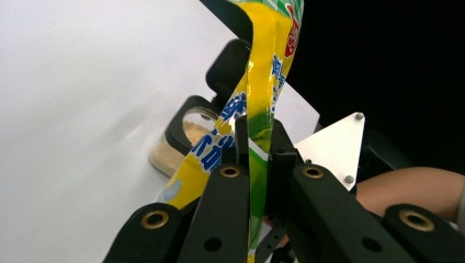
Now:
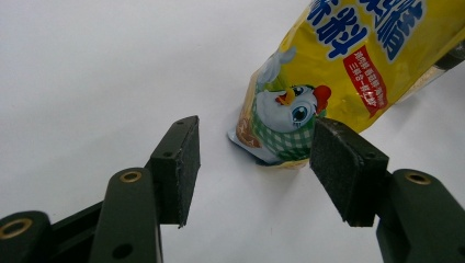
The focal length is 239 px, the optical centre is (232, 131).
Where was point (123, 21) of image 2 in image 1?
out of view
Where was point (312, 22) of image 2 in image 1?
moved
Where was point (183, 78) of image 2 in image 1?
out of view
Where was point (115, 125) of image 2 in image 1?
out of view
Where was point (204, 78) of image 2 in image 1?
out of view
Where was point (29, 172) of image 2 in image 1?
out of view
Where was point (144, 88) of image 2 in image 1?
out of view
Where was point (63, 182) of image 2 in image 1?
out of view
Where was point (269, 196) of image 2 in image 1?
out of view
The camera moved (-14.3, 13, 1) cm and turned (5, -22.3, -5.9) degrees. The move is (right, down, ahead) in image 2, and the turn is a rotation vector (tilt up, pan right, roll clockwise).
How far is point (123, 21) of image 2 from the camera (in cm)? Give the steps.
In image 1: out of view, so can't triangulate
Estimated depth ≈ 24.3 cm
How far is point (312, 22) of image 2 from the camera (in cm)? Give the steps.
In image 1: it moved, so can't triangulate
Estimated depth ≈ 13.4 cm
